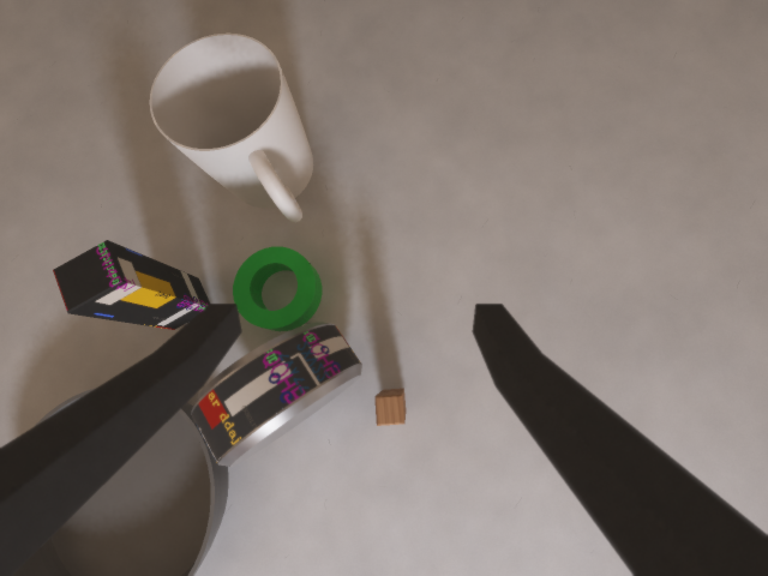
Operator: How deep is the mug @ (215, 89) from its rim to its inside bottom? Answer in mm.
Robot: 74 millimetres
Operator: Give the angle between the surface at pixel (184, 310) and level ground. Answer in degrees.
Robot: 90 degrees
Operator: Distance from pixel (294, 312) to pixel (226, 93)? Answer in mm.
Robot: 157 millimetres
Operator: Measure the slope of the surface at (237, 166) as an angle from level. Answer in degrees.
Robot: 88 degrees
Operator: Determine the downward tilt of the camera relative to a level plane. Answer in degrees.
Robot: 77 degrees
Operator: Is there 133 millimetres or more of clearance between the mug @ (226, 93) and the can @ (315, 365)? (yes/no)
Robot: No
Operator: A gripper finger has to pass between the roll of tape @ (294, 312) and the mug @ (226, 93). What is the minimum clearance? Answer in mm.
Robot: 18 millimetres
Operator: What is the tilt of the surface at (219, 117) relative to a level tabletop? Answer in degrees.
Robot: 86 degrees
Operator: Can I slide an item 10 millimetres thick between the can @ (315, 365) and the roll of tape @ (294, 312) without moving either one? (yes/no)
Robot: Yes
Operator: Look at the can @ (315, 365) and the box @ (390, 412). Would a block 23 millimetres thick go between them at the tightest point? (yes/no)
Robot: No
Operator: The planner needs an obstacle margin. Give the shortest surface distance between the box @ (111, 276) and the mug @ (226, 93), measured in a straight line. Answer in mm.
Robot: 61 millimetres
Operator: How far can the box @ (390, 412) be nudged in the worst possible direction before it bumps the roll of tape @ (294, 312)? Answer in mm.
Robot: 68 millimetres
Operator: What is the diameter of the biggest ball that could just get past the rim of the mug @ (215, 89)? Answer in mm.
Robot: 74 millimetres
